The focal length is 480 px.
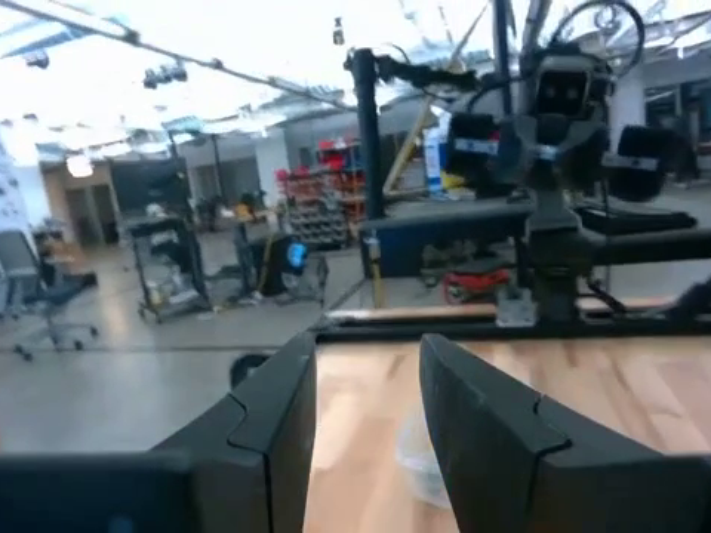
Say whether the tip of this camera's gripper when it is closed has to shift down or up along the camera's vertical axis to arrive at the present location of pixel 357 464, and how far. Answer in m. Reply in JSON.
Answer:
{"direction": "down", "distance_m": 0.160}

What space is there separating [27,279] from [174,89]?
2.200 metres

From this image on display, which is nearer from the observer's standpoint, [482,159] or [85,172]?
[482,159]

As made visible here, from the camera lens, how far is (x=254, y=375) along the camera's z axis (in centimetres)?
8.2

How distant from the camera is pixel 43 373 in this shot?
3.194m

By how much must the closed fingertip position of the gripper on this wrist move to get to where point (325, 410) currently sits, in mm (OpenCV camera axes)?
(-38, 143, 430)

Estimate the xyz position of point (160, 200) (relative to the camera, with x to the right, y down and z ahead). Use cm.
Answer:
(-160.3, -54.1, 384.7)

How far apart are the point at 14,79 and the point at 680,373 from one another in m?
5.308

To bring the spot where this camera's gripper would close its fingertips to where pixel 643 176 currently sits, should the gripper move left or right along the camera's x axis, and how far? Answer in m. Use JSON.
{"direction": "right", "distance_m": 0.244}

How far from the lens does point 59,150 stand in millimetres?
4456

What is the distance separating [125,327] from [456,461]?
4.478 m

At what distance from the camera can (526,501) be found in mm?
62

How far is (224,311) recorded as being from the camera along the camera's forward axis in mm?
4135

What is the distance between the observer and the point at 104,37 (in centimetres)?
422.7

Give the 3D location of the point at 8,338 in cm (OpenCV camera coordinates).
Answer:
(-280.0, 57.9, 365.9)

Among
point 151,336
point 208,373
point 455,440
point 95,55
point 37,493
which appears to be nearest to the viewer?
point 37,493

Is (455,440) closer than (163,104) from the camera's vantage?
Yes

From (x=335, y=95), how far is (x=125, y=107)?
2.039 m

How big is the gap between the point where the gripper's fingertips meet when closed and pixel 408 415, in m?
0.428

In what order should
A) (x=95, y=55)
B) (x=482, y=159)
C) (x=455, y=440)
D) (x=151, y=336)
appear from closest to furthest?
(x=455, y=440) < (x=482, y=159) < (x=151, y=336) < (x=95, y=55)

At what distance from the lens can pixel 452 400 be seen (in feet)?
0.280

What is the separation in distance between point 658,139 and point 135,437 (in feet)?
7.856

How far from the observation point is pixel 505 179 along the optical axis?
1.478 ft

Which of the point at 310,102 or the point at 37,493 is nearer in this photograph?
the point at 37,493

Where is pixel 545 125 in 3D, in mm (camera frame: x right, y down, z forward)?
(171, -127, 443)

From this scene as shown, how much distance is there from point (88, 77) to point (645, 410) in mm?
5152

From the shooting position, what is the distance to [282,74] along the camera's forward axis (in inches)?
180.36
